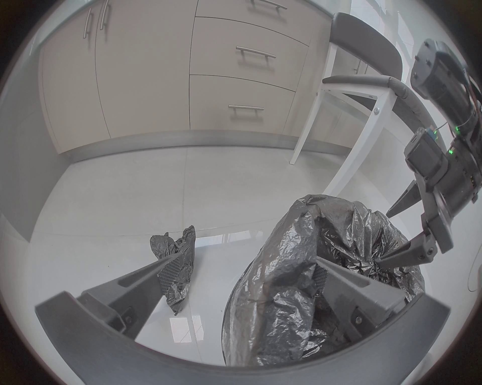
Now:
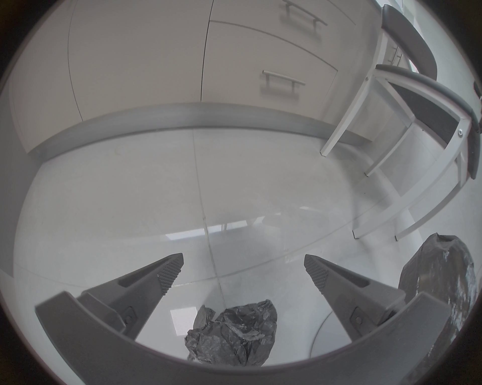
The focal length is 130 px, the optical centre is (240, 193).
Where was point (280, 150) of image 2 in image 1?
[249, 161]
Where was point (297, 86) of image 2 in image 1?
[259, 111]
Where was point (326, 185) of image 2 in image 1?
[284, 185]
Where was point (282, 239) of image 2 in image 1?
[230, 215]
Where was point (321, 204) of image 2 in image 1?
[272, 198]
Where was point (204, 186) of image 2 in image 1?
[187, 183]
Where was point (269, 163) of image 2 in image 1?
[236, 170]
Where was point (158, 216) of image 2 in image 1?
[157, 198]
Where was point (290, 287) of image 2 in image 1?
[228, 245]
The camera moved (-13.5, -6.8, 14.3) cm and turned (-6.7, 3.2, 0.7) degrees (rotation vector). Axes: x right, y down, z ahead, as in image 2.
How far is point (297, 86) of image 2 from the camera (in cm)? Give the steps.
Match in image 1: (259, 111)
Lens distortion: too large to triangulate
Depth ≈ 33.3 cm
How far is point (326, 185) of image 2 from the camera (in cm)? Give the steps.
Match in image 1: (284, 185)
Lens distortion: too large to triangulate
Depth ≈ 38.1 cm
